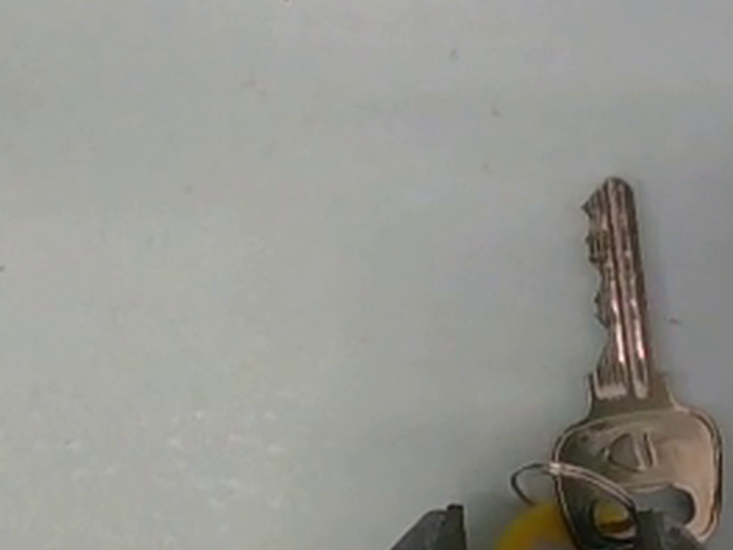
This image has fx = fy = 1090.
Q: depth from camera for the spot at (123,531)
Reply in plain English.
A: Looking through the camera, the spot at (123,531) is about 15.8 centimeters away.
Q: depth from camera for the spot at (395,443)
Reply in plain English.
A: Looking through the camera, the spot at (395,443) is about 15.6 centimeters away.
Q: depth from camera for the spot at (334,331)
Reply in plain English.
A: Looking through the camera, the spot at (334,331) is about 15.8 centimeters away.
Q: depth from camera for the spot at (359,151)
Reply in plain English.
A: Looking through the camera, the spot at (359,151) is about 16.0 centimeters away.
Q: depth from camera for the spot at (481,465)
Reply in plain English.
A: Looking through the camera, the spot at (481,465) is about 15.4 centimeters away.
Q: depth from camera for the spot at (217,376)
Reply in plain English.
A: Looking through the camera, the spot at (217,376) is about 15.9 centimeters away.
